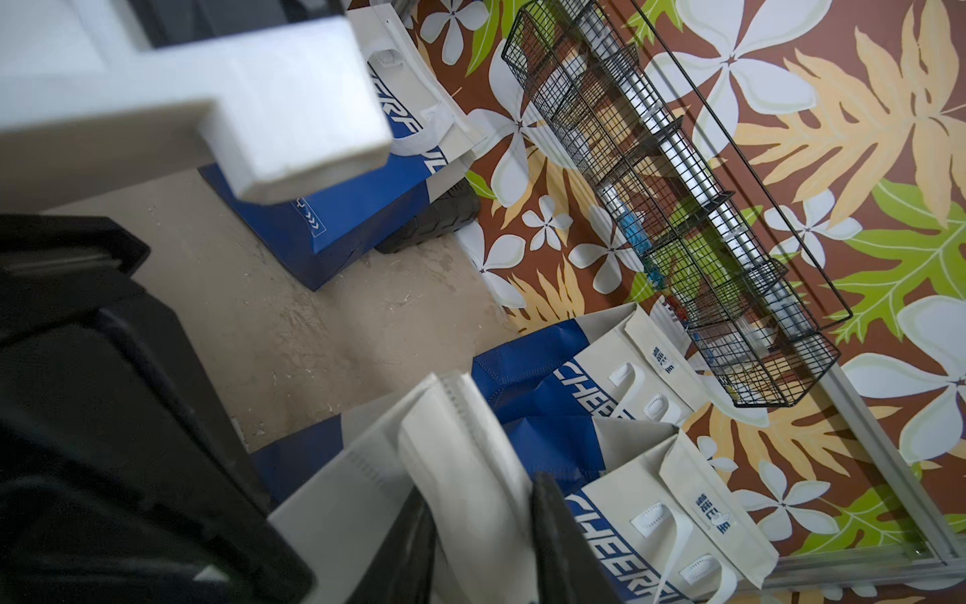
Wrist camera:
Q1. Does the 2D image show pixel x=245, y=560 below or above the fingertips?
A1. below

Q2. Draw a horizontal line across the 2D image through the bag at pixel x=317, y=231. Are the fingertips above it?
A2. no

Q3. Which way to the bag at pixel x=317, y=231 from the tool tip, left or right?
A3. left

